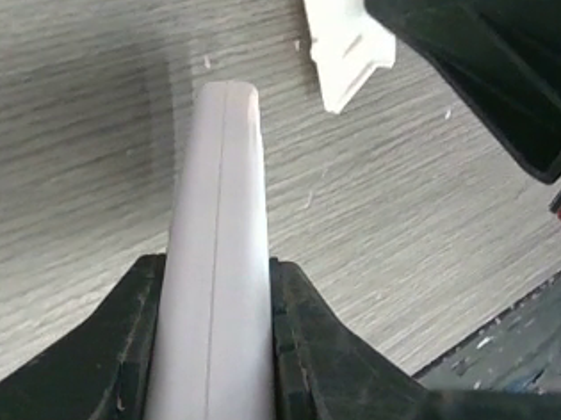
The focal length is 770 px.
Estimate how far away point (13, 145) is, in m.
0.181
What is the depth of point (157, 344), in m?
0.105
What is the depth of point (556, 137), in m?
0.212
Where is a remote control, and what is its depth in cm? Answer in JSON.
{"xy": [221, 161], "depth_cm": 15.3}
